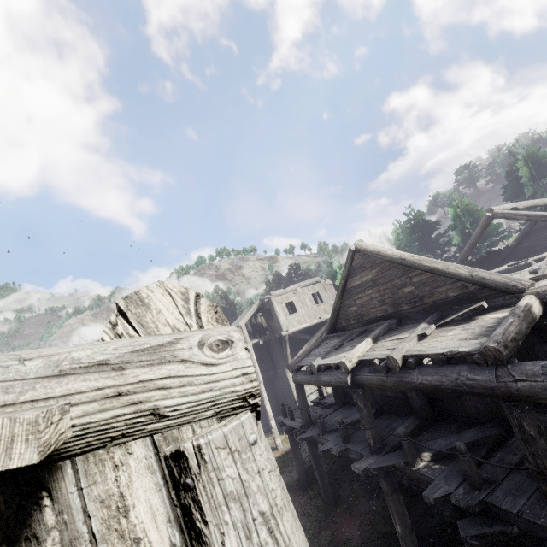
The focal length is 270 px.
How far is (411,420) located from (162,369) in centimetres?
992

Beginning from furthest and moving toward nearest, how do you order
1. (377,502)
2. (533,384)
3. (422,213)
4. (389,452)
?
(422,213) > (377,502) > (389,452) > (533,384)

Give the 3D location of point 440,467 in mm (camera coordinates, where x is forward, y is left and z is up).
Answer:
(6402, -3911, -4532)

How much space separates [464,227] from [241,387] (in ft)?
92.2

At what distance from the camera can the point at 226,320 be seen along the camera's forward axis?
4.41 feet

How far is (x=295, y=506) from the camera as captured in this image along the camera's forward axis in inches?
497

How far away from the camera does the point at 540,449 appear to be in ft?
14.2

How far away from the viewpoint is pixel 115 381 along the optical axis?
950 millimetres

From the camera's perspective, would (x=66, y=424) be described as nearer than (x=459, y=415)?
Yes

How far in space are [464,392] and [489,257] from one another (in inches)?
622

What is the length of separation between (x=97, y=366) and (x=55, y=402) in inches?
5.7

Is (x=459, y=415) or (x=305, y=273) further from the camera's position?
(x=305, y=273)

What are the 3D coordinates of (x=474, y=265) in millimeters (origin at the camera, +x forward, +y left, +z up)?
(16672, -12269, 495)

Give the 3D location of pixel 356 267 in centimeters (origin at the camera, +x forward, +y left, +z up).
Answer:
(1058, -322, 21)

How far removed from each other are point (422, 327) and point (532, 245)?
1529 centimetres

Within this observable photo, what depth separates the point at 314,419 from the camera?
1226cm

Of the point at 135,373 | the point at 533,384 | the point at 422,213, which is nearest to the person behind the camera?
the point at 135,373

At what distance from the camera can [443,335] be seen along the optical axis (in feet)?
21.7

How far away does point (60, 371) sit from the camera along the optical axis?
36.5 inches

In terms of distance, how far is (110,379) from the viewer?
951 mm

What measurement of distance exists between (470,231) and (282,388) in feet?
68.0

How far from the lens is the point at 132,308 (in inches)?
47.9

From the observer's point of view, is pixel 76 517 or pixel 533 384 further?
pixel 533 384
